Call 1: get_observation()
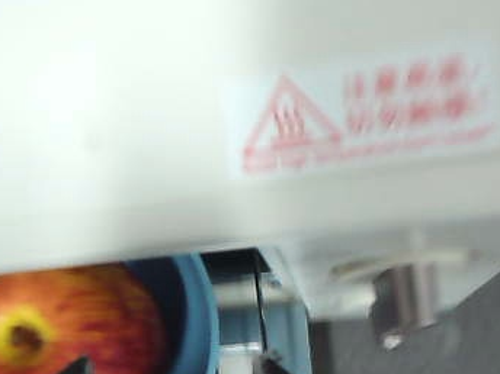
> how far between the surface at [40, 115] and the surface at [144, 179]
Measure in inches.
1.3 inches.
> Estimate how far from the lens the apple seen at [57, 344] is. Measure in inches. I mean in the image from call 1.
8.3 inches.
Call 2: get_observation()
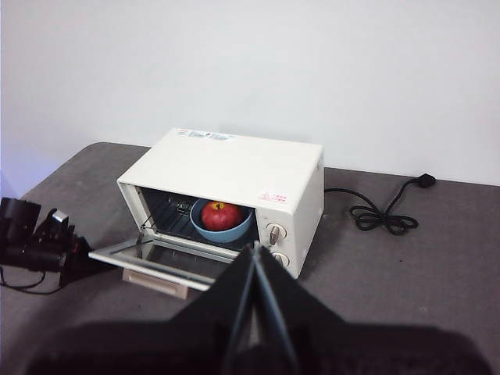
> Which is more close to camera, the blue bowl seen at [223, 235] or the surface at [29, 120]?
The blue bowl seen at [223, 235].
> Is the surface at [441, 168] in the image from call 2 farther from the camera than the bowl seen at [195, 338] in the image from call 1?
Yes.
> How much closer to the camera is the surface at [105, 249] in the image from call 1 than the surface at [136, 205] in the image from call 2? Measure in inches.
22.3 inches.
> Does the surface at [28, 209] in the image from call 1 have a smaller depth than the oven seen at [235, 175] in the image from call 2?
Yes.
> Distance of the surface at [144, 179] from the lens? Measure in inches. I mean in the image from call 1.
6.1 inches.
